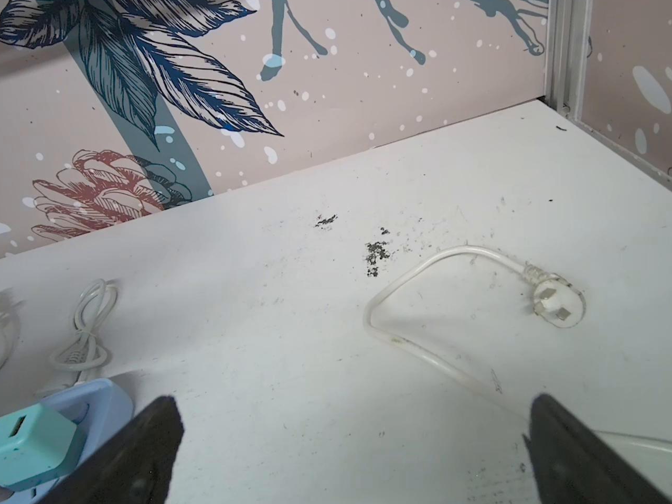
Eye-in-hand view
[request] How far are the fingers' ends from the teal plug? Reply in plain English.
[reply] The distance from the fingertips to the teal plug is 25 cm.
